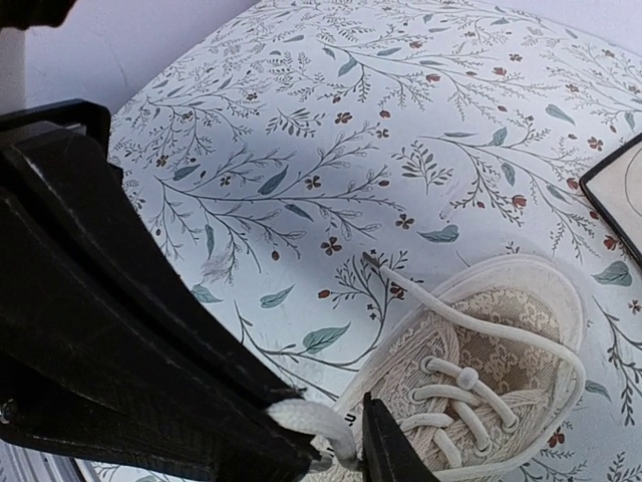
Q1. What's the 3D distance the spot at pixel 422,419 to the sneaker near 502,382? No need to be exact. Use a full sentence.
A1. The real-world distance between the spot at pixel 422,419 and the sneaker near 502,382 is approximately 5 centimeters.

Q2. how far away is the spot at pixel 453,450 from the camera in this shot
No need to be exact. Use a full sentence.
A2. The distance between the lens and the spot at pixel 453,450 is 11 centimeters.

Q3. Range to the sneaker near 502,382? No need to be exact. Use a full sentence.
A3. Measured from the camera, the sneaker near 502,382 is 14 centimeters away.

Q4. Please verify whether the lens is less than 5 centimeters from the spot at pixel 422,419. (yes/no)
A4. No

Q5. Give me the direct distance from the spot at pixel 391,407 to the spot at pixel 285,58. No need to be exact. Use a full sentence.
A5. The actual distance between the spot at pixel 391,407 and the spot at pixel 285,58 is close to 41 centimeters.

